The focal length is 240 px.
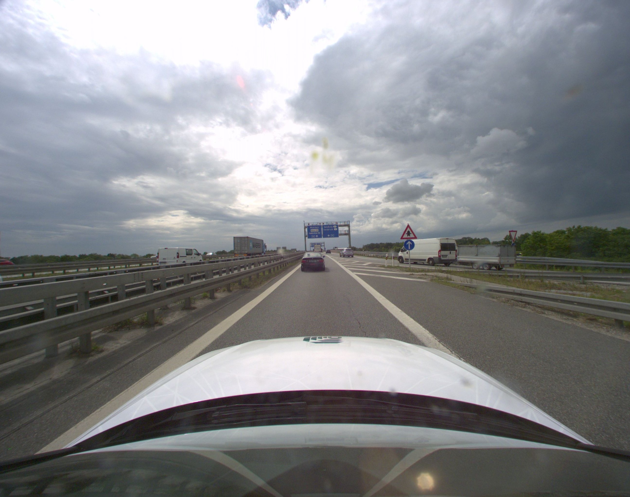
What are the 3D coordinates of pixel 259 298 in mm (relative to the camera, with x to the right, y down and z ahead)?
(-1918, 1634, 7557)

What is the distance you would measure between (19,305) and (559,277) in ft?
51.6

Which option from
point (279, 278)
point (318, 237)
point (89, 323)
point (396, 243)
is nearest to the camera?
point (89, 323)

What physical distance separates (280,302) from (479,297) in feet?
18.9

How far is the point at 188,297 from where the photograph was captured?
5.52 m

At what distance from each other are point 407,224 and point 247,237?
29.4m

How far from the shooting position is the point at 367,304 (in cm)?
655

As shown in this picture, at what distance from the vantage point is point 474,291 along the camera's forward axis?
764 cm

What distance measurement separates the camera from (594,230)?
53.4 metres

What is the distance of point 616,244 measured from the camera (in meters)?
50.2

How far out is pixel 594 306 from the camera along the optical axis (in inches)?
180

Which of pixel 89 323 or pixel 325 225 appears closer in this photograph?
pixel 89 323

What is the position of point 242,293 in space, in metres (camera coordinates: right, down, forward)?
(-2.82, 1.67, 8.69)

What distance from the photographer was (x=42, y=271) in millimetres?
16655

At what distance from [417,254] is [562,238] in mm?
64281

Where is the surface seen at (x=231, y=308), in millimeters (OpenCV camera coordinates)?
(-2362, 1638, 6342)

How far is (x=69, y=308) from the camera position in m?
4.00

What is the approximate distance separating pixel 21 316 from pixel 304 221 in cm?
7402

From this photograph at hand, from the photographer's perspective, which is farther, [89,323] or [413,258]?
[413,258]

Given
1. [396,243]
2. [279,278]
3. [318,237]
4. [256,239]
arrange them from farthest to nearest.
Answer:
[318,237], [256,239], [396,243], [279,278]

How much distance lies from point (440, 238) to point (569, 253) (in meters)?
57.8

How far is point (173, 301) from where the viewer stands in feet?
16.4

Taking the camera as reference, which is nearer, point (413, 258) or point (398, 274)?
point (398, 274)
